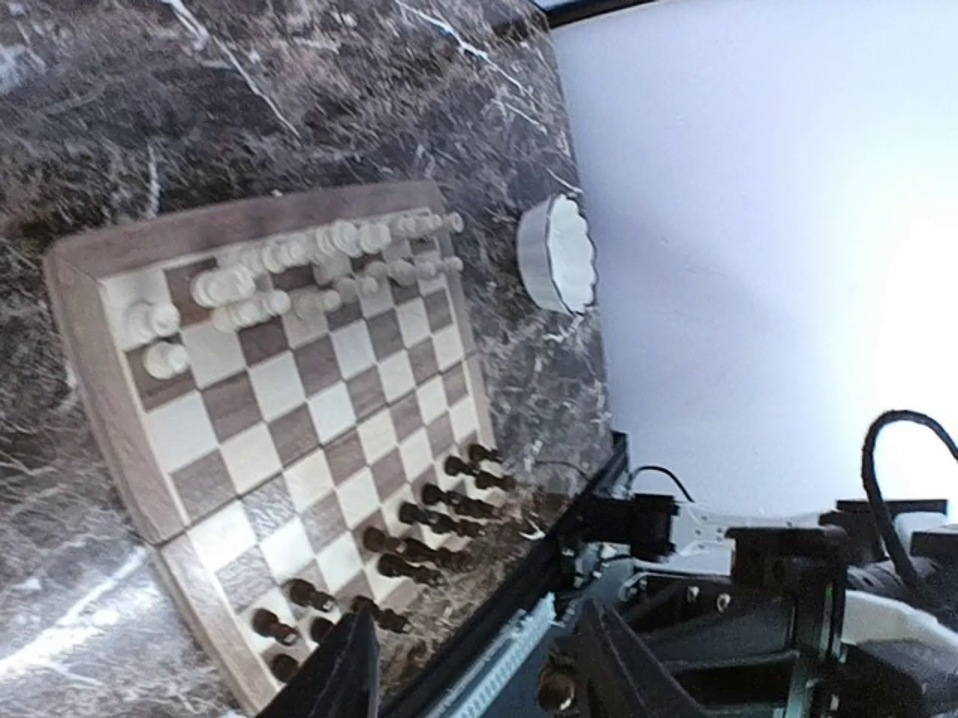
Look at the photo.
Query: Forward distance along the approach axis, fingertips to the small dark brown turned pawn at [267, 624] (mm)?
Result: 98
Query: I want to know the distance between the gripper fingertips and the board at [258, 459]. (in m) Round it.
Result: 0.19
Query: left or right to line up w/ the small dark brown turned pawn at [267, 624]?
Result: left
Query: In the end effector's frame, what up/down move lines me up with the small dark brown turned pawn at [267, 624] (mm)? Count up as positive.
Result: -141
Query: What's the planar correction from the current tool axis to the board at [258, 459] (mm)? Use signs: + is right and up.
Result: (-111, -62)
